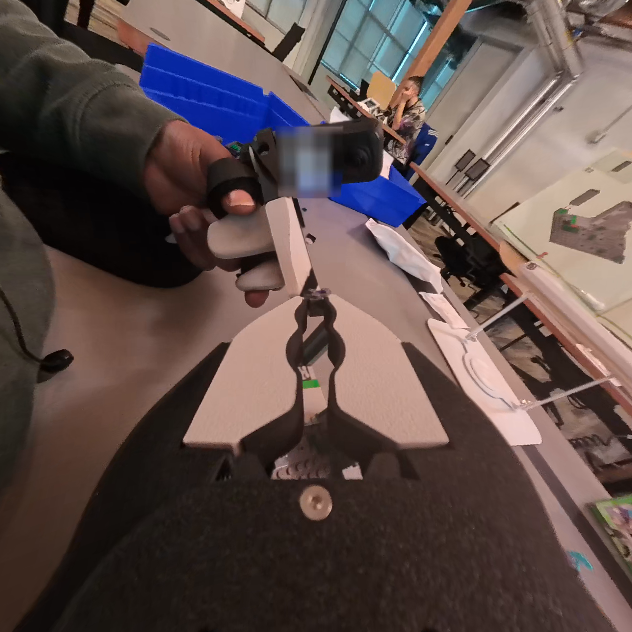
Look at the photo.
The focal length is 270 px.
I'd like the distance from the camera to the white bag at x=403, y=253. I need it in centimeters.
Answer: 56.0 centimeters.
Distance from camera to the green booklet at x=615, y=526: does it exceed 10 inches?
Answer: Yep.
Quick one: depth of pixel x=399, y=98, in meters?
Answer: 3.701 meters.
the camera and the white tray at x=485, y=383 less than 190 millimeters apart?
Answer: Nope.
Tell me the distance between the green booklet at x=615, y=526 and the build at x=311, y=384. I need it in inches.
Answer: 18.9 inches.
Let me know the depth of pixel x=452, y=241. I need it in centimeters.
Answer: 231.3 centimeters.
